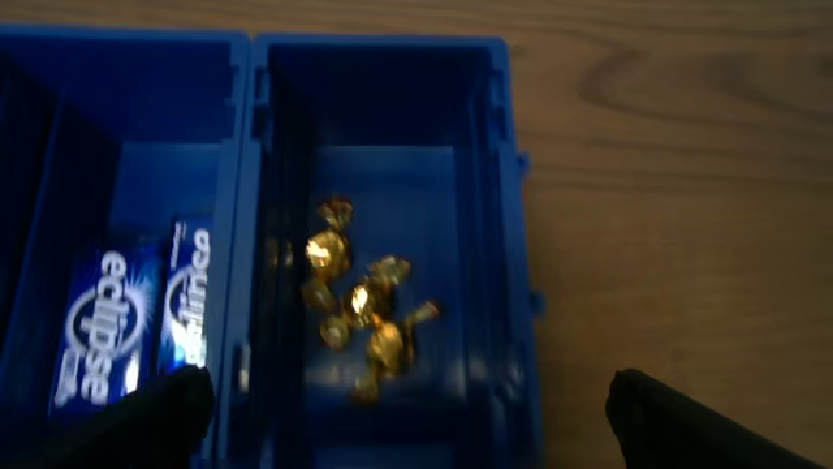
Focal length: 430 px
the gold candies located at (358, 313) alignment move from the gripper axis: left: 2.9 cm, then down: 5.6 cm
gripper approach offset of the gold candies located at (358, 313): 9.2 cm
